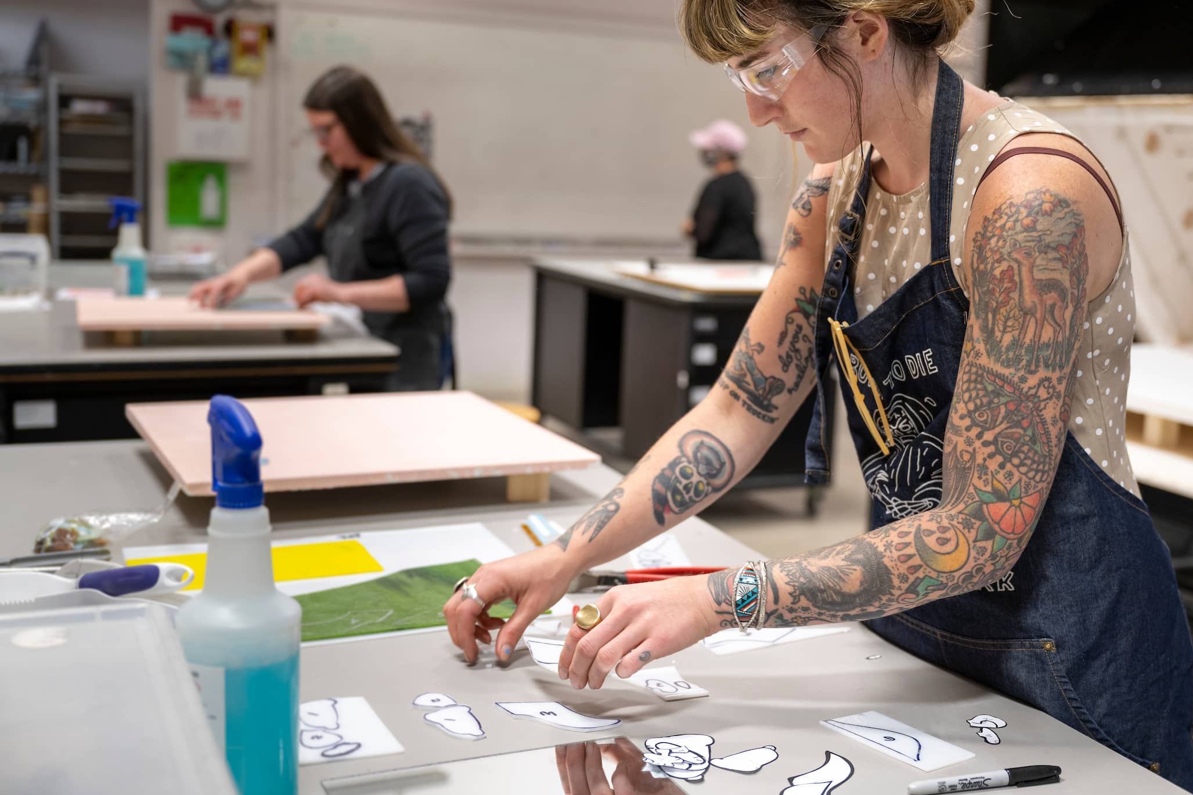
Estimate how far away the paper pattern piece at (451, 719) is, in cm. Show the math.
Endpoints: (424, 718), (480, 723)
Real size ≈ 4.7 cm
Apparent size = √((480 - 424)² + (723 - 718)²) = 56 px
Focal length ≈ 1160 px
Depth = focal length · real size / apparent size = 1160 · 4.7 / 56 = 97.4 cm
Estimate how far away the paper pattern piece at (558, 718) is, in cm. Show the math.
Endpoints: (502, 702), (607, 729)
Real size ≈ 9.3 cm
Apparent size = √((607 - 502)² + (729 - 702)²) = 108 px
Depth = focal length · real size / apparent size = 1160 · 9.3 / 108 = 99.9 cm
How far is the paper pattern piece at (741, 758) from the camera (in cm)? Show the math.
Endpoints: (711, 765), (776, 747)
Real size ≈ 5.5 cm
Apparent size = √((776 - 711)² + (765 - 747)²) = 67 px
Depth = focal length · real size / apparent size = 1160 · 5.5 / 67 = 95.2 cm
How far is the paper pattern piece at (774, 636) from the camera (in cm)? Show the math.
Endpoints: (712, 651), (847, 626)
Real size ≈ 14.3 cm
Apparent size = √((847 - 712)² + (651 - 626)²) = 137 px
Depth = focal length · real size / apparent size = 1160 · 14.3 / 137 = 121.1 cm
